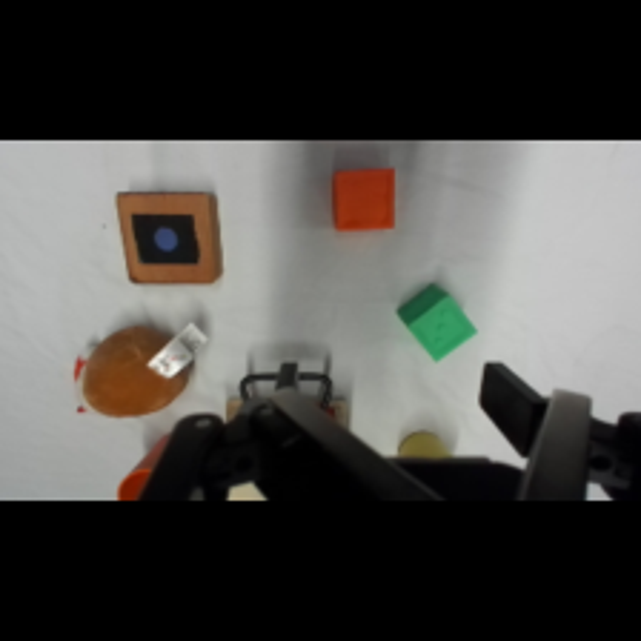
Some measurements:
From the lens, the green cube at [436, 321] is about 0.375 m away.
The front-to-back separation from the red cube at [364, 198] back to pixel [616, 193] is 0.057 m.
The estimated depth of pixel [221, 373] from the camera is 0.438 m.
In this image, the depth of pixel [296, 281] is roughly 0.408 m.
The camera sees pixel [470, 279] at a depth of 0.413 m.
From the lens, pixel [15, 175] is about 0.365 m away.
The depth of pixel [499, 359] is 0.445 m.
